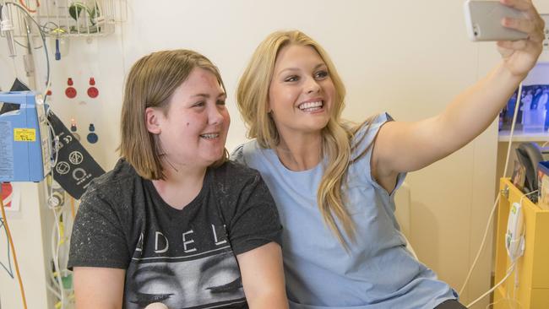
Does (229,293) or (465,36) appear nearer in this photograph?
(229,293)

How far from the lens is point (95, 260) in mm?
1346

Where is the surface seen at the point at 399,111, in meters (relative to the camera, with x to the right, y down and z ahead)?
(0.51, -0.18, 2.26)

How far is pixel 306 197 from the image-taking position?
155 centimetres

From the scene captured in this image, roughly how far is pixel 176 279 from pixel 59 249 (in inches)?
40.5

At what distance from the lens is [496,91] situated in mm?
1186

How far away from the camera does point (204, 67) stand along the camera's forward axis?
1437mm

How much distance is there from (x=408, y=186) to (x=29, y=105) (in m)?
1.35

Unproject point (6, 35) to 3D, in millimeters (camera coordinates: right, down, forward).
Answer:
(-934, -413, 1949)

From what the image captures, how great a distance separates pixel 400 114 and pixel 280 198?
89cm

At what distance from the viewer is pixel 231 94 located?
7.36ft

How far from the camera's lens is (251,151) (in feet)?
5.59

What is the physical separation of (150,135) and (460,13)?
1.39m

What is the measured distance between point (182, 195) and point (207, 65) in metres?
0.34

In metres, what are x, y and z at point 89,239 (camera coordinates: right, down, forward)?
(-0.45, 0.21, 1.36)

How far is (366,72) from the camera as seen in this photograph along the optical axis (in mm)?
2225

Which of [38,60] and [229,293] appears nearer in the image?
[229,293]

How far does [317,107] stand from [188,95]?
37 cm

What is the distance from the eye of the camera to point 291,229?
1.55m

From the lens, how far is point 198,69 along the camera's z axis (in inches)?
56.1

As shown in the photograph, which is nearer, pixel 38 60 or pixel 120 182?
pixel 120 182
